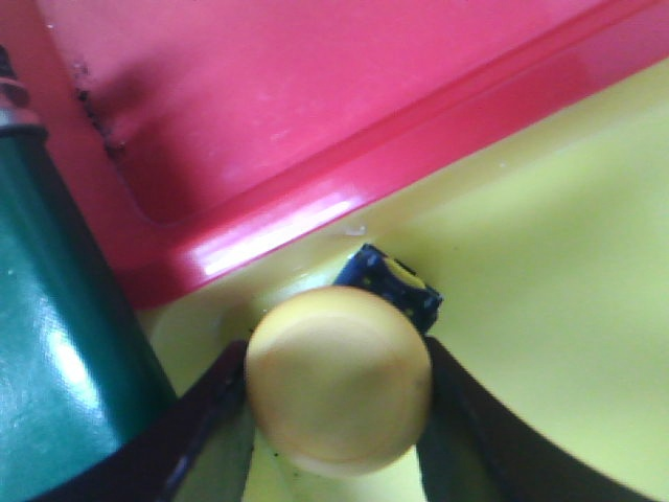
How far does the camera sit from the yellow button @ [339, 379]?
I'd say 0.101 meters.
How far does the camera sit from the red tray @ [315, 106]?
I'd say 0.179 meters.
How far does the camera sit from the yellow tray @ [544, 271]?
I'd say 0.170 meters.
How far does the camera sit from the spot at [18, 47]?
I'd say 0.164 meters.
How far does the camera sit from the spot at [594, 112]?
I'd say 0.155 meters.
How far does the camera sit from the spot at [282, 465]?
I'd say 0.189 meters.
